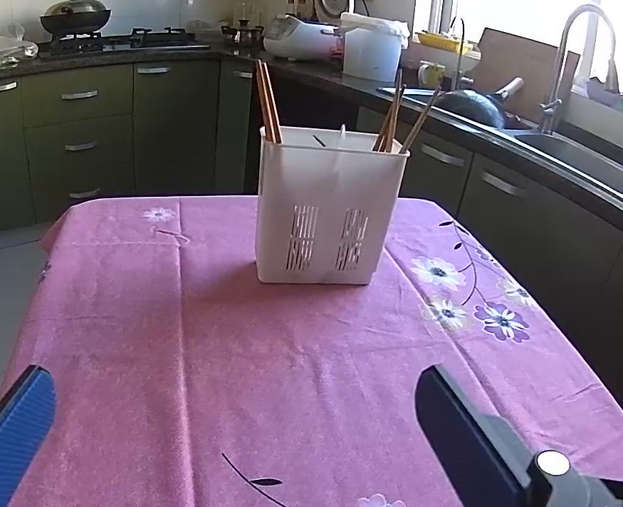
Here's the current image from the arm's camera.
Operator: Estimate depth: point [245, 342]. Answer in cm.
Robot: 39.3 cm
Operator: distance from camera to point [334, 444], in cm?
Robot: 31.2 cm
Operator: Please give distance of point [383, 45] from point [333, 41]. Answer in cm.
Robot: 28.7 cm
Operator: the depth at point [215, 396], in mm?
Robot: 333 mm
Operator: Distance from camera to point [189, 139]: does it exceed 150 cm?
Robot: yes
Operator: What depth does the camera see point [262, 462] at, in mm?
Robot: 288 mm
